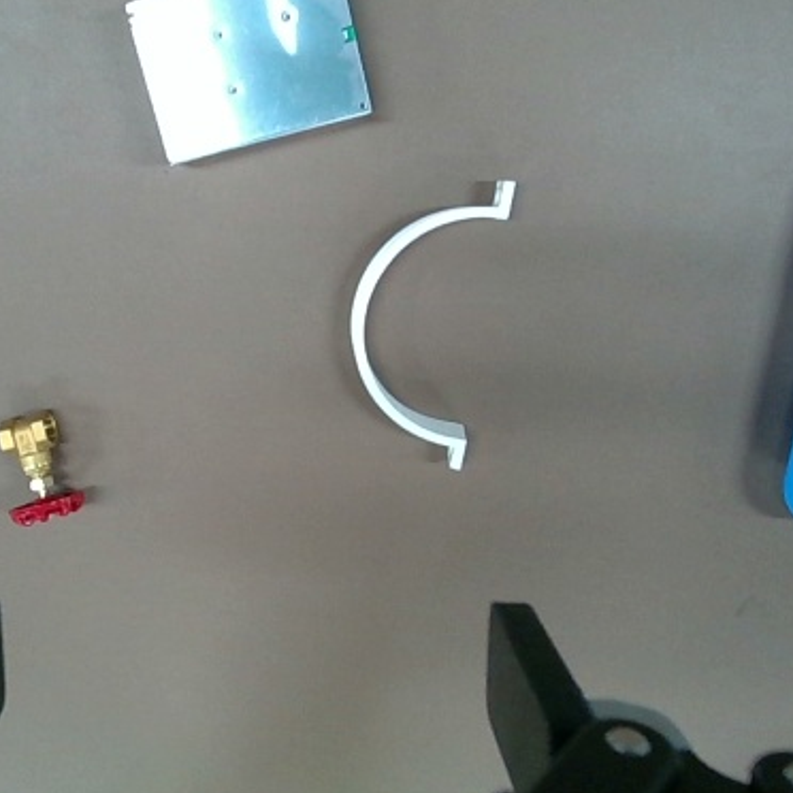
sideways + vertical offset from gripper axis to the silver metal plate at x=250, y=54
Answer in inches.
Move the gripper 0.7 in left and 8.0 in up.
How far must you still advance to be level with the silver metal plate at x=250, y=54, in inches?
14.0 in in the pointing direction.
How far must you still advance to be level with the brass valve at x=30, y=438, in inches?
15.9 in in the pointing direction.
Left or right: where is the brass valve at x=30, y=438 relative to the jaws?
Left, that's it.
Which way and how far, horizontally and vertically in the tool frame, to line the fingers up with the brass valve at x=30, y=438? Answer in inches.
The alignment correction needed for the brass valve at x=30, y=438 in the gripper's frame is 6.9 in left and 1.8 in down.
